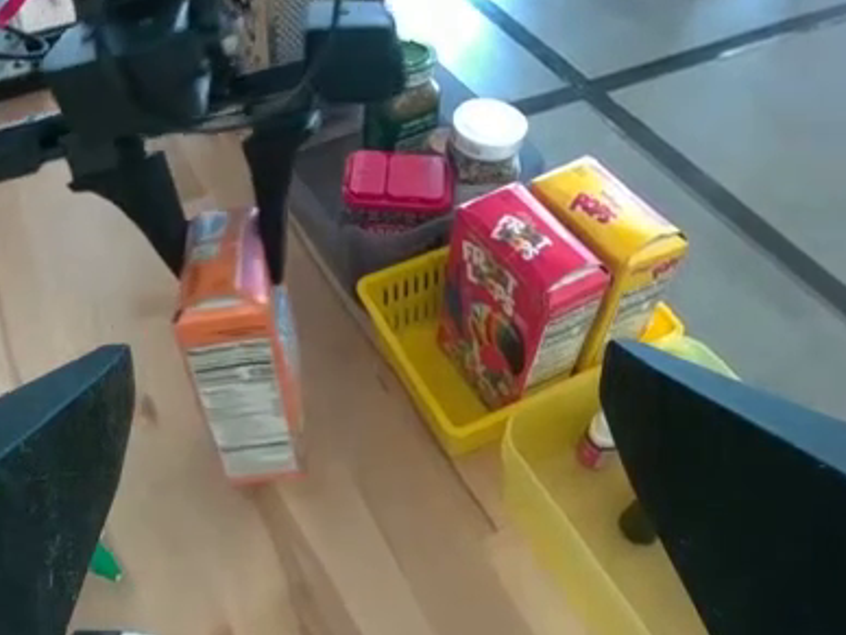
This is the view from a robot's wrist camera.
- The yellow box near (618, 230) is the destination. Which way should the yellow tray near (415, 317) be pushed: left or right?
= right
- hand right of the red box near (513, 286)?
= No.
